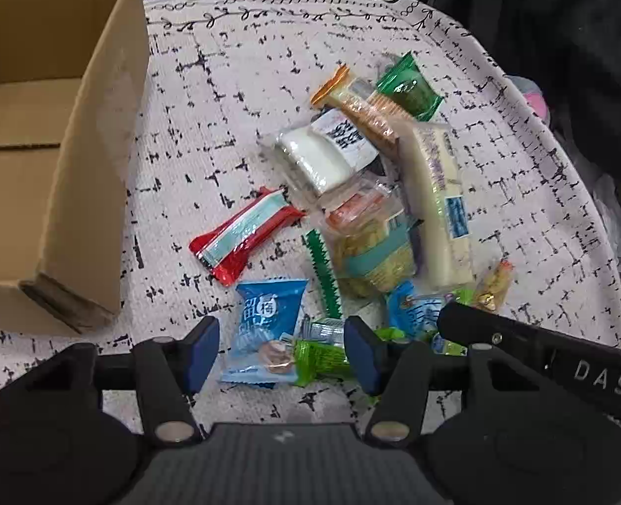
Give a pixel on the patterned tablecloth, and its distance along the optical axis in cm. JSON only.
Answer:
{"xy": [236, 79], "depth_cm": 26.7}

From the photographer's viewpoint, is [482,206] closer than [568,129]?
Yes

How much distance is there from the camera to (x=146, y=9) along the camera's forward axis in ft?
0.876

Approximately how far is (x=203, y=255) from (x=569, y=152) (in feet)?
1.580

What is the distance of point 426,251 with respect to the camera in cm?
23.7

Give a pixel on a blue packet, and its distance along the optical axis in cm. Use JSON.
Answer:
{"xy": [268, 327], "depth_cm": 17.5}

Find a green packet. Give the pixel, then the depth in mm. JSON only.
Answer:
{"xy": [321, 356], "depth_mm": 185}

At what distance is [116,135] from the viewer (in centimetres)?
16.3

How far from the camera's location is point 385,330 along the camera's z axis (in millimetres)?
205

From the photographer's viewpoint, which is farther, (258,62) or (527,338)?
(258,62)

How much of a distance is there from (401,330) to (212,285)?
0.376ft

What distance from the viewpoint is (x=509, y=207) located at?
0.313m

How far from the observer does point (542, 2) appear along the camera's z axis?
0.962 feet

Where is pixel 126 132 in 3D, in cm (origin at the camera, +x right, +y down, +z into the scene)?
(-10.3, -6.7, 18.1)

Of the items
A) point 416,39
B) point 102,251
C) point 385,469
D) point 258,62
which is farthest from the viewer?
point 416,39

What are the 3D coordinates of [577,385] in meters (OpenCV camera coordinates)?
(0.084, 0.042, 0.087)

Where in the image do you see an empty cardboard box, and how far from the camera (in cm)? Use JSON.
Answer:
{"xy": [88, 153], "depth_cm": 12.5}

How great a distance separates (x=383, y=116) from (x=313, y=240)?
0.133m

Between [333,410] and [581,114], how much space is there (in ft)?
1.439

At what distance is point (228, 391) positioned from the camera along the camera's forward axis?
0.181 m

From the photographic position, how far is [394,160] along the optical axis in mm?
275
